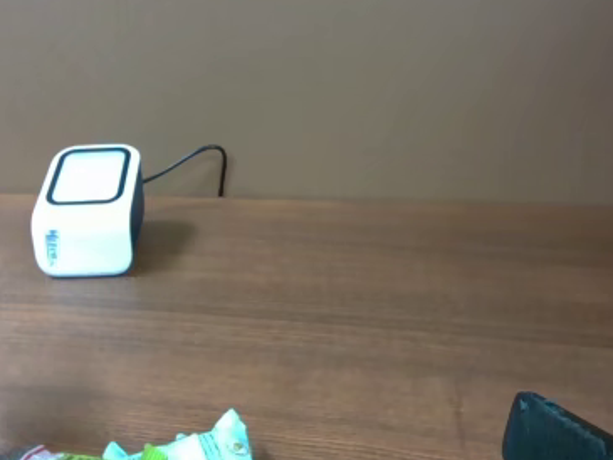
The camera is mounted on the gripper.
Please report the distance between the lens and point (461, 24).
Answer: About 54.2 centimetres
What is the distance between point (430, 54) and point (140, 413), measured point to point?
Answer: About 43.0 centimetres
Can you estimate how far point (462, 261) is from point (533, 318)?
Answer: About 8.9 centimetres
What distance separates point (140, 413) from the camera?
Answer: About 33.5 centimetres
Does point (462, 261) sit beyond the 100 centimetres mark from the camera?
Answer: No
